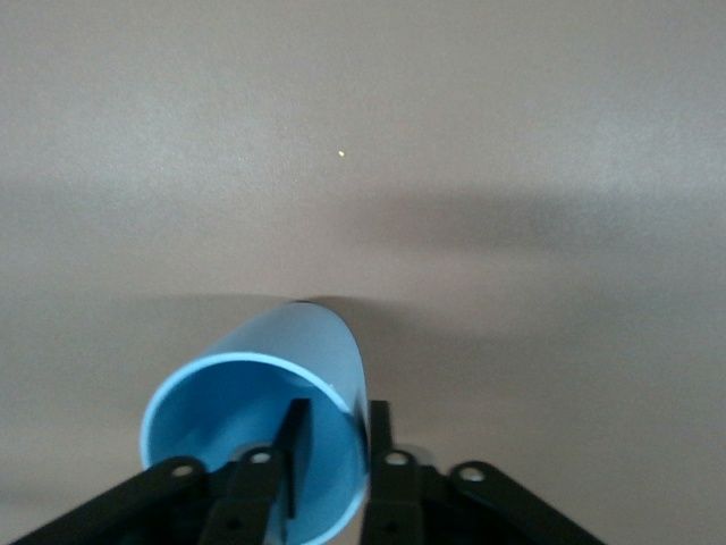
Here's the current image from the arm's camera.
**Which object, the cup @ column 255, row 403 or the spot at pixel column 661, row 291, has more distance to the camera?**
The spot at pixel column 661, row 291.

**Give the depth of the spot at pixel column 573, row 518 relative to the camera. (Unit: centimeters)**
27.2 cm.

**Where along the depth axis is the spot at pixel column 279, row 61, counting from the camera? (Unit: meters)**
0.218 m.

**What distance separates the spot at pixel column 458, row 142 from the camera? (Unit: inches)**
8.9 in.

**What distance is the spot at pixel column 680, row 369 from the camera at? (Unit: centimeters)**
25.2 cm.

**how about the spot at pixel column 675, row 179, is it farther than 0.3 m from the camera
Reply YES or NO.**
NO.

